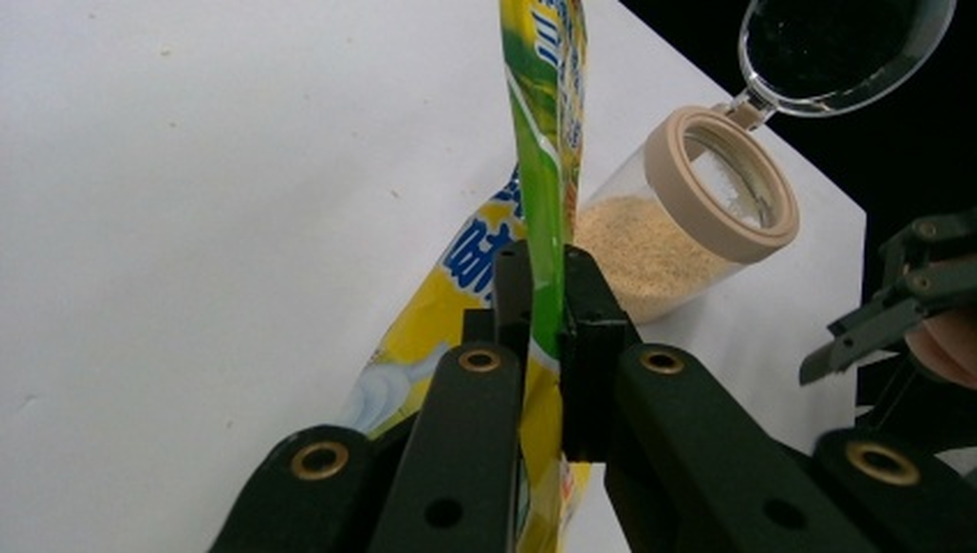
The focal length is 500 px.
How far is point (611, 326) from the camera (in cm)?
8.1
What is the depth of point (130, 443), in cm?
16.4
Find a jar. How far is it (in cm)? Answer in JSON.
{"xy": [687, 217], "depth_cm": 21.5}
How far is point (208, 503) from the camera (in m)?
0.17
